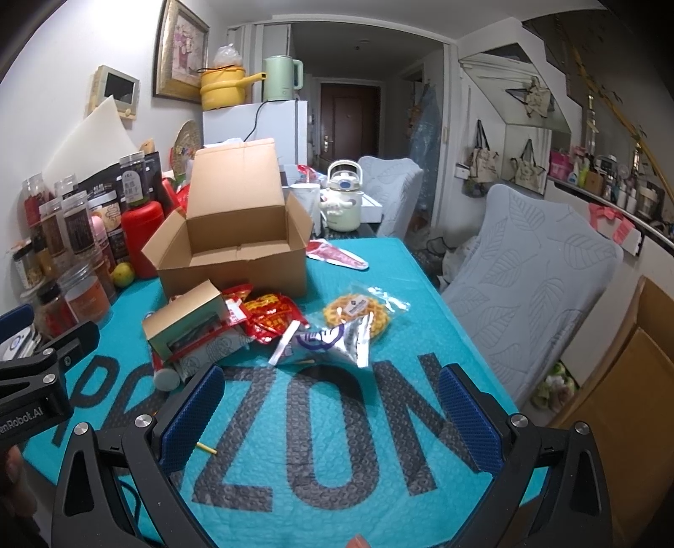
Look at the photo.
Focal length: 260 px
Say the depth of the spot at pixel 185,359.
roughly 25.3 centimetres
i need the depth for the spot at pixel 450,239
roughly 205.4 centimetres
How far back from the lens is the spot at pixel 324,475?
roughly 18.3 centimetres
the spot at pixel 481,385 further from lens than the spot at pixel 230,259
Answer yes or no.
no
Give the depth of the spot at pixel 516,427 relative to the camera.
roughly 5.8 centimetres
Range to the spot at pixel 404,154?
roughly 291.1 centimetres
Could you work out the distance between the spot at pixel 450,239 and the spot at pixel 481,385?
roughly 206.7 centimetres
